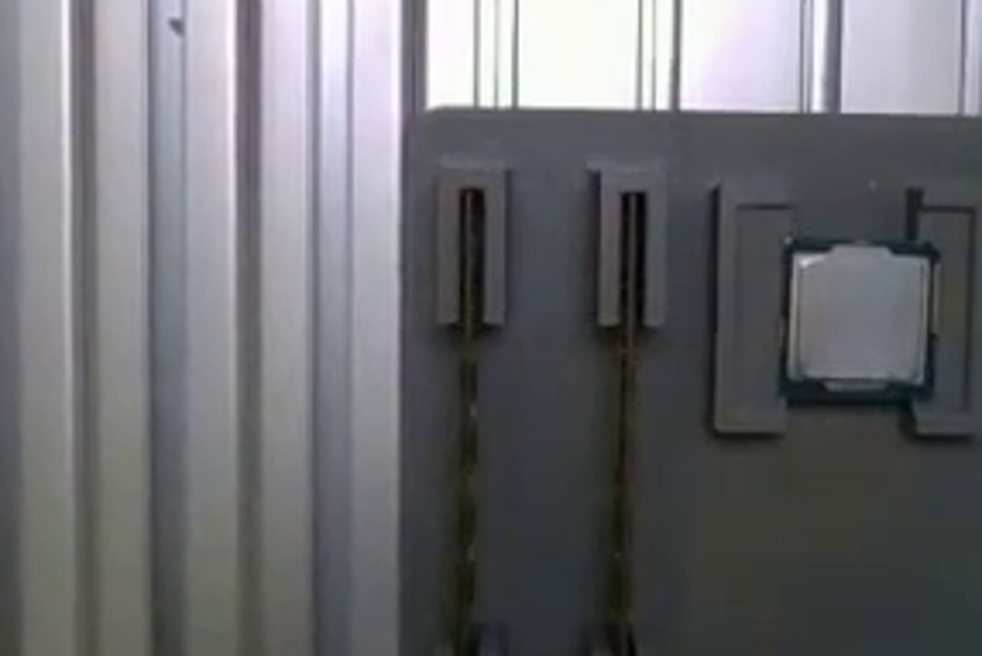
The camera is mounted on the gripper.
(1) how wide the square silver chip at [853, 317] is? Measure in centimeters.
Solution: 3.4 centimeters
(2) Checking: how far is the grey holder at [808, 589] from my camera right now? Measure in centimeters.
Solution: 32.6 centimeters
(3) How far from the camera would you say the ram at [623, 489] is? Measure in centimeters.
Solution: 32.1 centimeters
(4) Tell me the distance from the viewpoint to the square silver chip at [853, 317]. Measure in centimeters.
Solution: 31.0 centimeters
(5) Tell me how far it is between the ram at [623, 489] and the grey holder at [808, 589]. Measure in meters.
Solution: 0.052 meters
